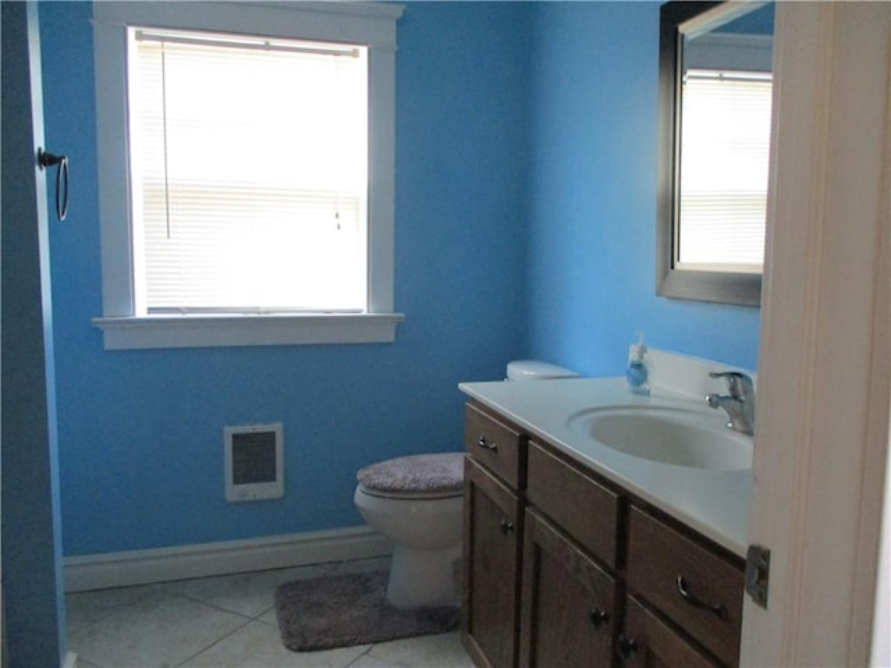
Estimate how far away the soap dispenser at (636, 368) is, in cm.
183.3
